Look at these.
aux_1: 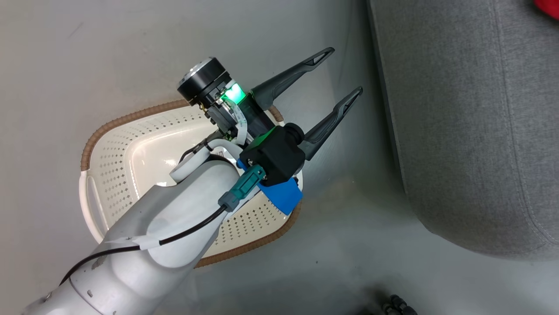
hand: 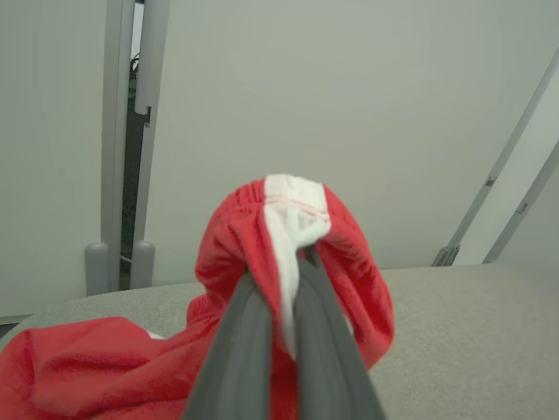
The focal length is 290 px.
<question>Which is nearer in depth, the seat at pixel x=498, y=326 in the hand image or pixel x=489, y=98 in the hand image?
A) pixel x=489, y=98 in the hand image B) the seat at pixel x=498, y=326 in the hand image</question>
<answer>B)</answer>
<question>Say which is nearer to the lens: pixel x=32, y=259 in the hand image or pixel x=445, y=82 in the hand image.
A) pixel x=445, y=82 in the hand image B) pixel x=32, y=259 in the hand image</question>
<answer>B)</answer>
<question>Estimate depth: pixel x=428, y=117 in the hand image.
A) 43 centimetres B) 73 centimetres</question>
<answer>B)</answer>
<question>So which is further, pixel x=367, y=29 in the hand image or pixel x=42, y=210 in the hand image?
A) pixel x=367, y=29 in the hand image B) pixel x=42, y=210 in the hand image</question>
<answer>A)</answer>
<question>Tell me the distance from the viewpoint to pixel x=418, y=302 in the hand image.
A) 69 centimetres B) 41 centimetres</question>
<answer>B)</answer>
